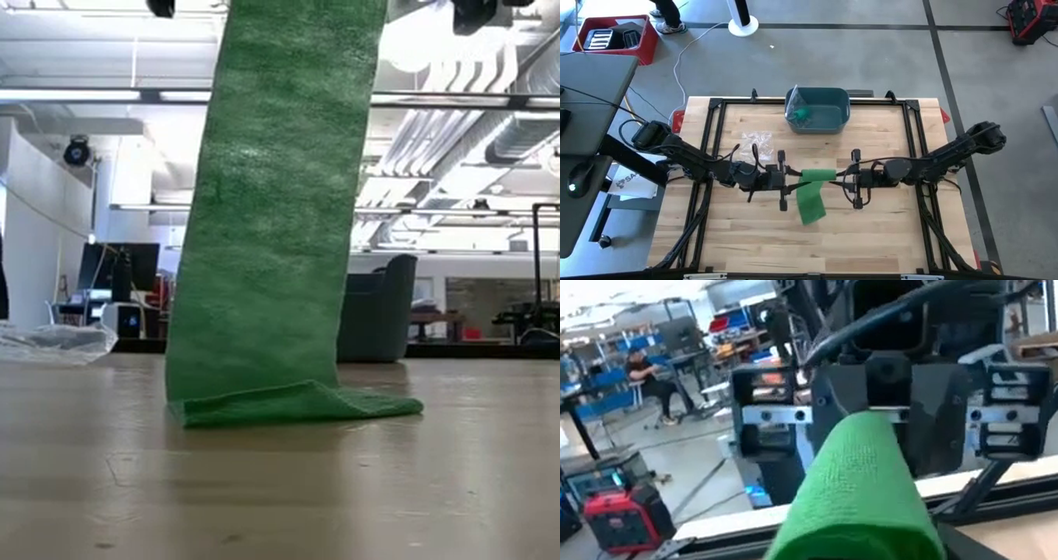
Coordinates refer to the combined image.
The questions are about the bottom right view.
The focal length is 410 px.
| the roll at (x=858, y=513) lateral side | Left |
